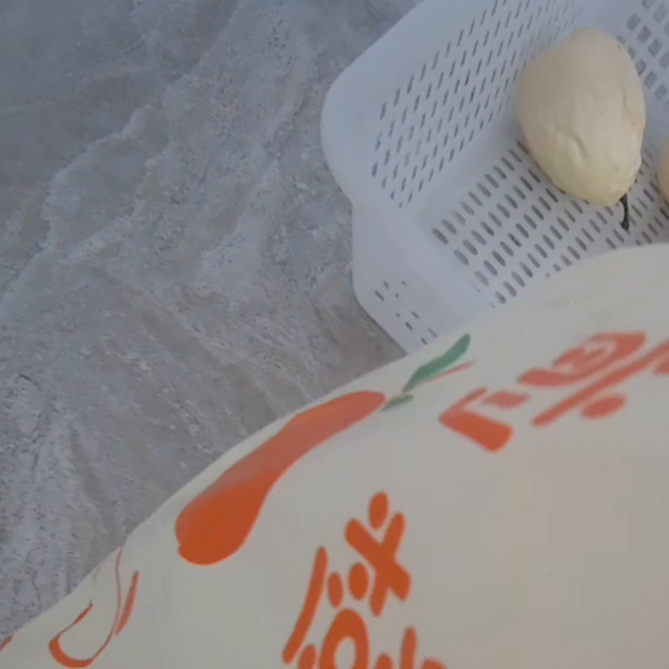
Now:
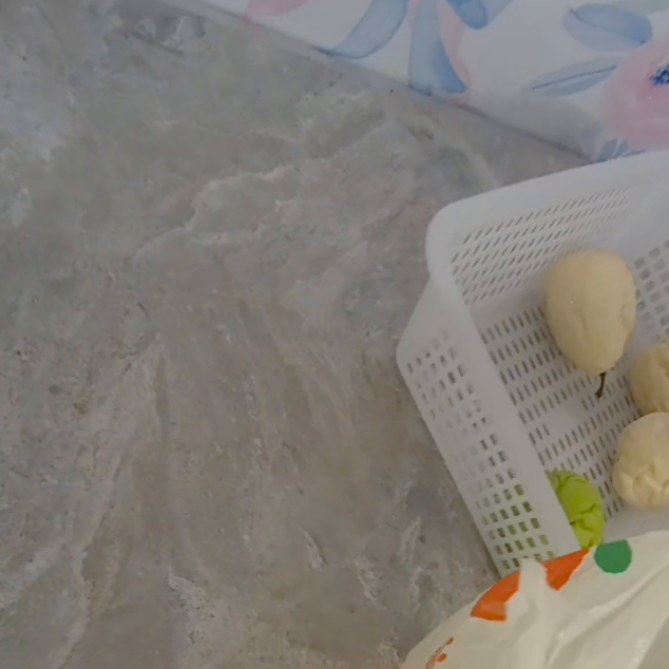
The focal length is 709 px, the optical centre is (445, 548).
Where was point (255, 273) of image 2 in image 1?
[152, 268]
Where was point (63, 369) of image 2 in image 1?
out of view
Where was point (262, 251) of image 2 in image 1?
[150, 236]
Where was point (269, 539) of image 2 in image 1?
hidden
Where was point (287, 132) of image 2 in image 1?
[130, 62]
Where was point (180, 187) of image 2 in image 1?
[21, 200]
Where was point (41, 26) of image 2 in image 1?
out of view
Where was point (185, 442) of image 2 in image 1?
[137, 519]
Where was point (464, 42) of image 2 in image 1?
out of view
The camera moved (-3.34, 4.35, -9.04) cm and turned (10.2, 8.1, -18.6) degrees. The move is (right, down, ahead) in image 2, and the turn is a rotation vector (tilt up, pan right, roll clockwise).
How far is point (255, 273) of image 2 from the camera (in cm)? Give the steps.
In image 1: (152, 268)
Lens distortion: small, but non-square pixels can throw off triangulation
Estimated depth ≈ 42.5 cm
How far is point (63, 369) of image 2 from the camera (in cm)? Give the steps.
In image 1: out of view, so can't triangulate
Estimated depth ≈ 34.7 cm
